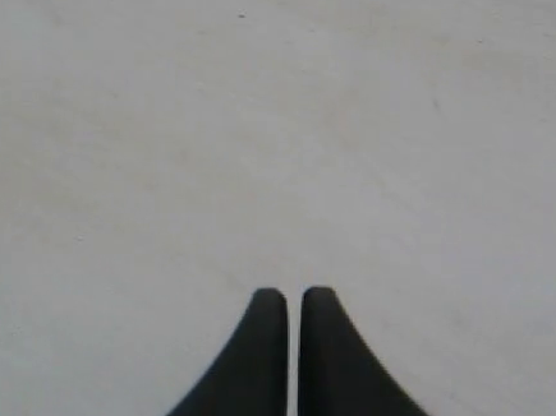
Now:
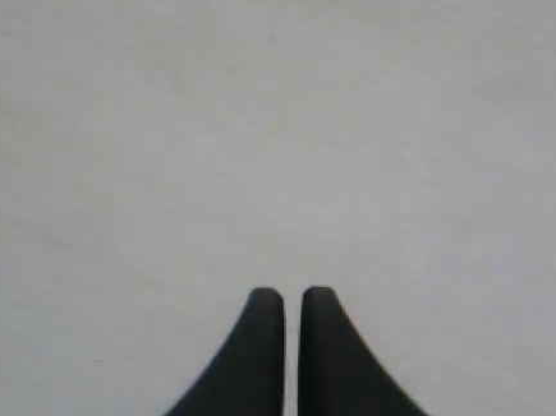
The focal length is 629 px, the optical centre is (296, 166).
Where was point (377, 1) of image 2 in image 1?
out of view
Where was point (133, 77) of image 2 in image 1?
[333, 147]
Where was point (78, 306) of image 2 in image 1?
hidden
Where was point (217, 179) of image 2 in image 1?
[402, 245]
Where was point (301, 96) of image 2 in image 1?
[489, 175]
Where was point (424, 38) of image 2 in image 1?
out of view
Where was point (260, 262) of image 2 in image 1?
[436, 328]
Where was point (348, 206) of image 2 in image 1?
[530, 284]
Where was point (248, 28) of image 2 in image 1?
[443, 110]
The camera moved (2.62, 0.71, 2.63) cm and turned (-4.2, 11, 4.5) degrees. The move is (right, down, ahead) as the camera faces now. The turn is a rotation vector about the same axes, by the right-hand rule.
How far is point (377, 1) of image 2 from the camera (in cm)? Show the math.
Match in image 1: out of view, so can't triangulate
Estimated depth ~ 23.8 cm
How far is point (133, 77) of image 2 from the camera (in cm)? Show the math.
Match in image 1: (333, 147)
Lens distortion: small
Corrected for the turn = (333, 147) rotated by (4.2, -11, -4.5) degrees = (208, 102)
Parallax in x = 208 - 133 = 75 px
Pixels from centre = 208 - 296 = -88 px
Depth = (focal length * move right - pixels from centre * move ahead) / parallax = (629 * 2.62 - (-88) * 2.63) / 75 = (1647.98 - (-231.44)) / 75 = 1879.42 / 75 = 25.1 cm
